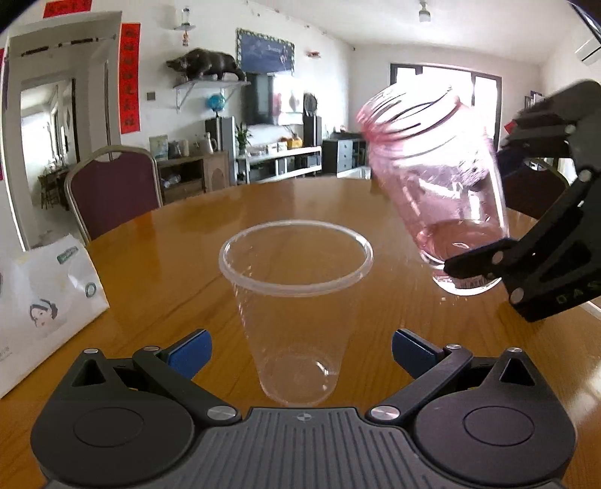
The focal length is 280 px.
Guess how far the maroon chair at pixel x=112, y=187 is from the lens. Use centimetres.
87.2 centimetres.
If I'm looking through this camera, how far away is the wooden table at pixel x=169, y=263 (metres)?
0.323 metres.
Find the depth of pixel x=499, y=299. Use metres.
0.256 metres.
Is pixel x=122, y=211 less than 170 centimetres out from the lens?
Yes.
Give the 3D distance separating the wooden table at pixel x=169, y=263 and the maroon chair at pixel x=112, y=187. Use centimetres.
84.2 centimetres.
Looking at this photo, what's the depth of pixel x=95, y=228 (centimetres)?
83.0 centimetres.
